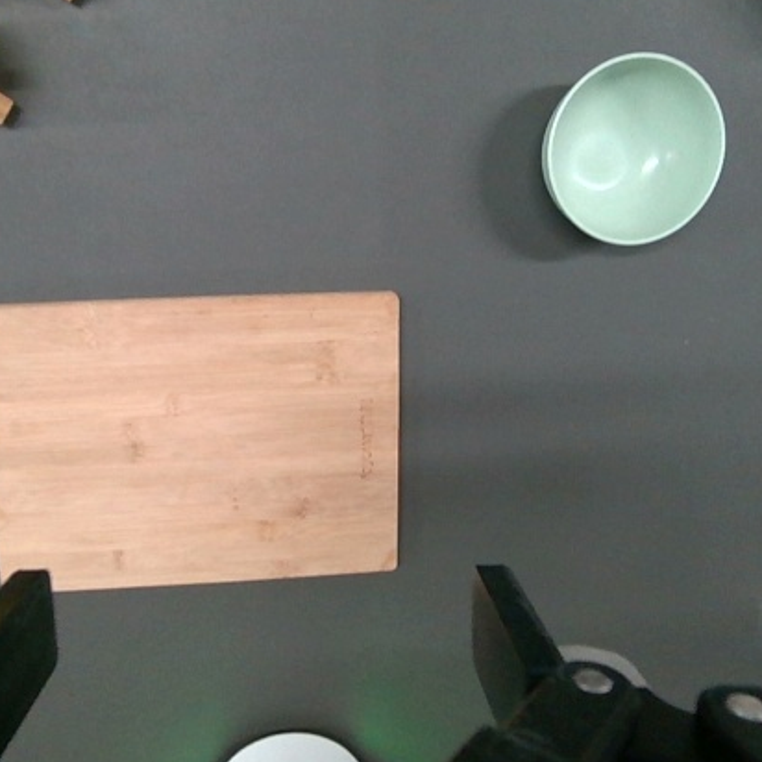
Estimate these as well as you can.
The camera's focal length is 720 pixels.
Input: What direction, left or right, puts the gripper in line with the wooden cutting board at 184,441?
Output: left
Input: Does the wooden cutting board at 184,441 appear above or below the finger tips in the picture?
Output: above
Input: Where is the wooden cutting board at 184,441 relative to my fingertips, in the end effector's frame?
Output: left: 9.2 cm, down: 5.2 cm, forward: 40.6 cm
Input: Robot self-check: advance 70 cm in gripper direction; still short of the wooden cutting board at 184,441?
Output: no
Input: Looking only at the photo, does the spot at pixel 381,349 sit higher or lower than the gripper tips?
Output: higher
